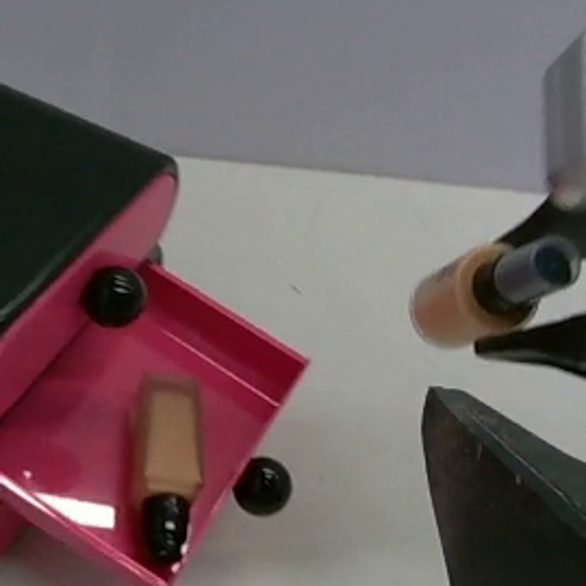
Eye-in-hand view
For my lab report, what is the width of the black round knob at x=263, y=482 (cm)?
Best guess: 2.6 centimeters.
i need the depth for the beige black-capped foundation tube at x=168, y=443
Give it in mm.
Looks like 417 millimeters.
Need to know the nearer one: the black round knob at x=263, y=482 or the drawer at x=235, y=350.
The black round knob, by the look of it.
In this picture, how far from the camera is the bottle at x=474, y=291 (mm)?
That's 332 millimeters.
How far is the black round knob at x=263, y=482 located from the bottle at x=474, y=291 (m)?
Just about 0.151 meters.
